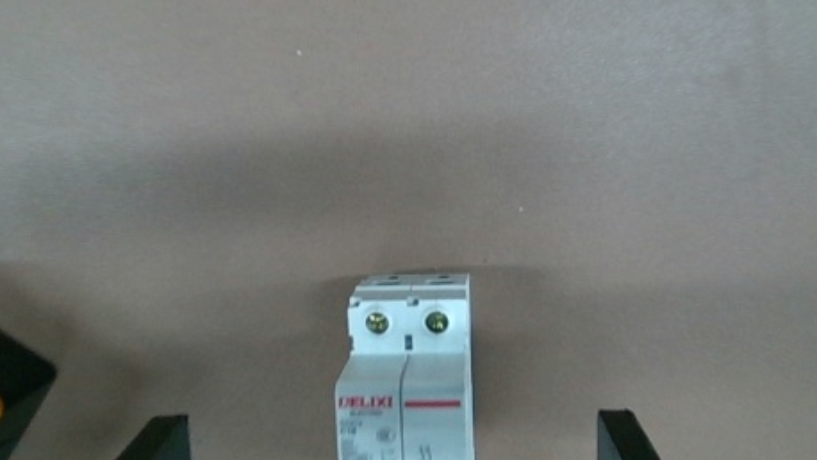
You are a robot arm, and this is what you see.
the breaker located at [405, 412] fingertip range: 2 centimetres
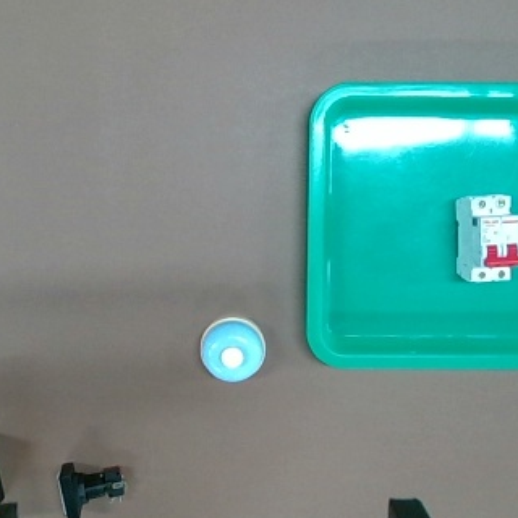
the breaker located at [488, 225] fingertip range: 45 centimetres
